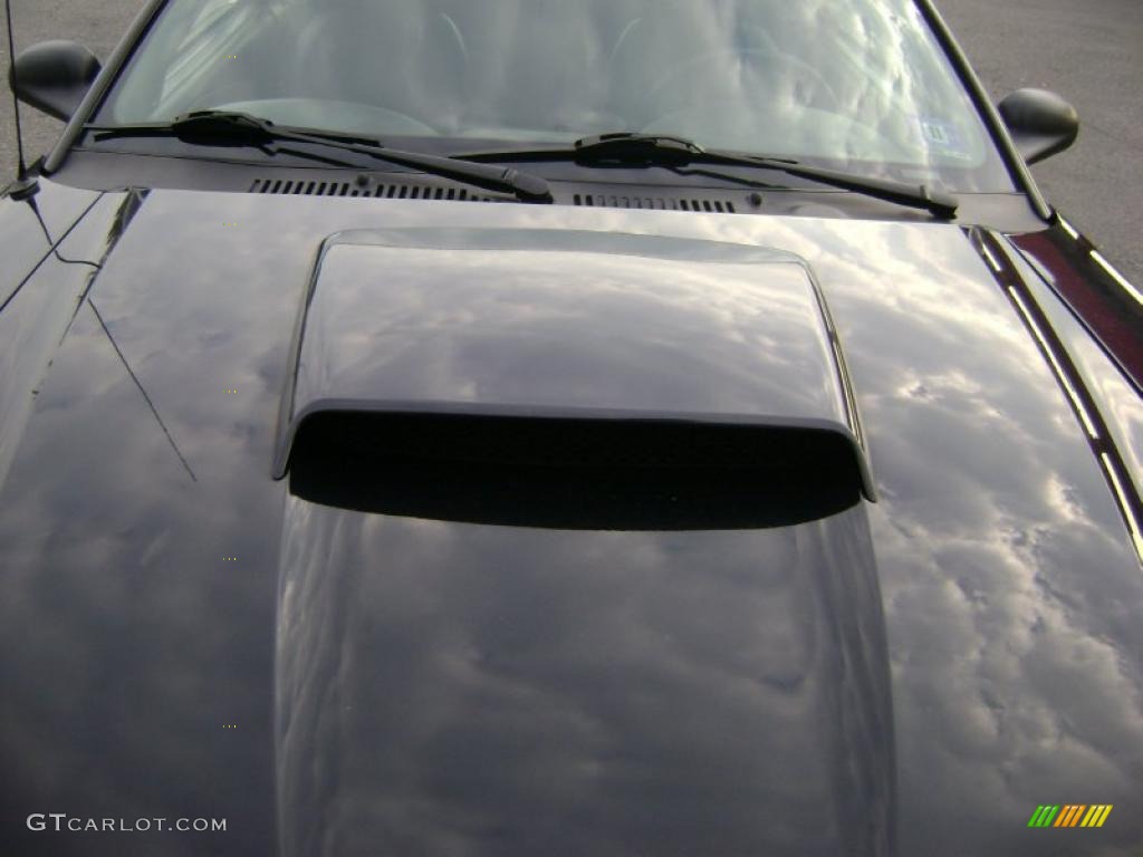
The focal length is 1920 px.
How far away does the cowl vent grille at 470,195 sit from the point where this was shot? Roughly 256.3 cm.
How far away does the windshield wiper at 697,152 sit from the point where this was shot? Roughly 266.5 cm.
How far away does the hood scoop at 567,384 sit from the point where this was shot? Roughly 209.7 cm.
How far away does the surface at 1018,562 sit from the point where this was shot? Roughly 204.5 cm.
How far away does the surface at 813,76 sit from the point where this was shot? Roughly 287.4 cm.
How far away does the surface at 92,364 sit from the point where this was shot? Roughly 220.6 cm.
